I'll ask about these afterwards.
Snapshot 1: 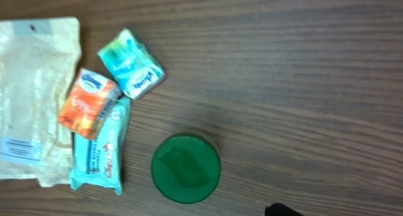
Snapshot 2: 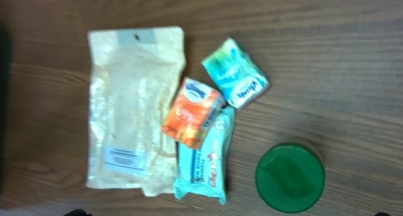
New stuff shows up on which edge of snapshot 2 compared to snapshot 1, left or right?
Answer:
Left
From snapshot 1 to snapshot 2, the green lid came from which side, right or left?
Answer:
Left
